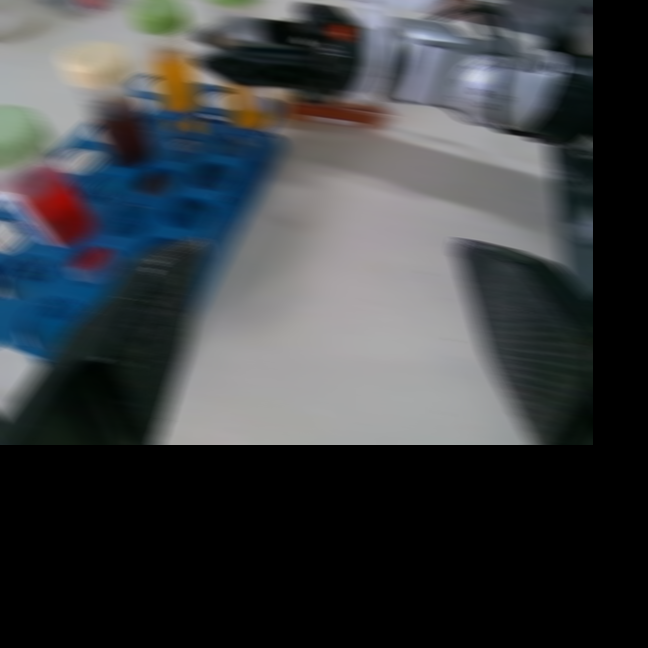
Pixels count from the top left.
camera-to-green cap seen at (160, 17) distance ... 24.2 cm
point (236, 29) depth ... 24.2 cm
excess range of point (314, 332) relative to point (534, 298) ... 16.6 cm
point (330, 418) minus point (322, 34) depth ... -3.7 cm
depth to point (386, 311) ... 24.7 cm
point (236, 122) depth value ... 29.1 cm
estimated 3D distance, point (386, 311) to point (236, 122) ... 18.2 cm
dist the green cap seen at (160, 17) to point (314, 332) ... 23.2 cm
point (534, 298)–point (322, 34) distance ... 22.3 cm
